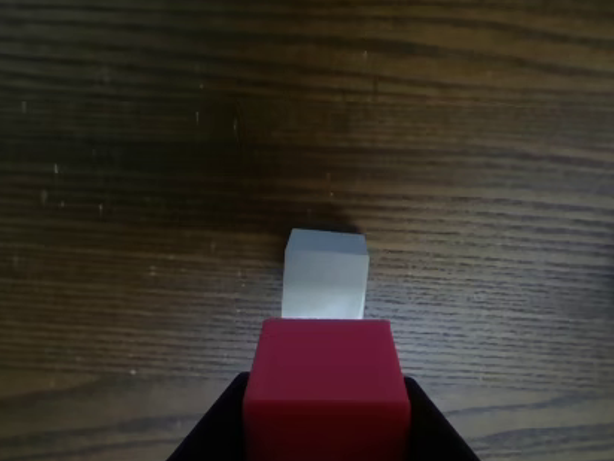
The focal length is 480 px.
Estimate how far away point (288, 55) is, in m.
0.161
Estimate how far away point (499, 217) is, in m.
0.171
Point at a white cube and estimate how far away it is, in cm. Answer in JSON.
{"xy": [325, 255], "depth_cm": 15.2}
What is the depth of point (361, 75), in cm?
16.1
